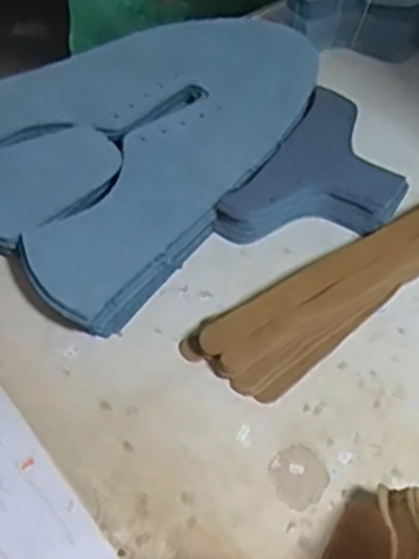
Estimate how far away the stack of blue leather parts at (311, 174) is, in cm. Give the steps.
Edge pixels: (350, 100), (231, 241)
Actual size ≈ 12.4 cm
Size in pixels = √((350 − 231)² + (241 − 100)²) = 185 px
Focal length ≈ 750 px
Depth = focal length × actual size ÷ size in pixels = 750 × 12.4 ÷ 185 = 50.3 cm
